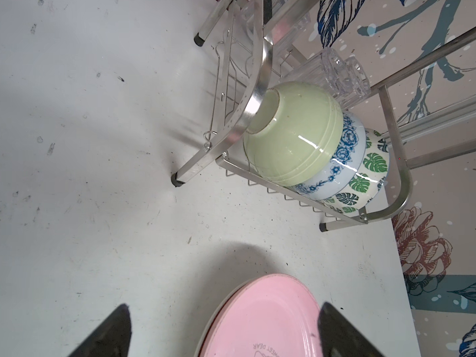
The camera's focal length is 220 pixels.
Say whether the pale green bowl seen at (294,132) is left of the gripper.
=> No
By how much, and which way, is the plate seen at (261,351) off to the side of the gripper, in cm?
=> Right by 4.5 cm
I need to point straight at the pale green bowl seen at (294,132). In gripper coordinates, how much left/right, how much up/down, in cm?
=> Right by 7.2 cm, up by 3.2 cm
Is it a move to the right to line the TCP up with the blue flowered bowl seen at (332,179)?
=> Yes
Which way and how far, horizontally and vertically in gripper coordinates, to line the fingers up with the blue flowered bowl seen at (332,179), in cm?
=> Right by 12.7 cm, down by 2.2 cm
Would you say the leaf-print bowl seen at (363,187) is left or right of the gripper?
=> Right
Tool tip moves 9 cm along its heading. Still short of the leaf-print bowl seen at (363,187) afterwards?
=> Yes
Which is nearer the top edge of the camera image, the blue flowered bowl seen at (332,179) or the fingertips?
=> The blue flowered bowl seen at (332,179)
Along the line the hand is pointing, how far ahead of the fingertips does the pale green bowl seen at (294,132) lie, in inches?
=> 6.1 in
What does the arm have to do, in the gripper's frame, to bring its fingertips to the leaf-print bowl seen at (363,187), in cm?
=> Right by 17.9 cm, down by 4.2 cm, forward by 18.8 cm
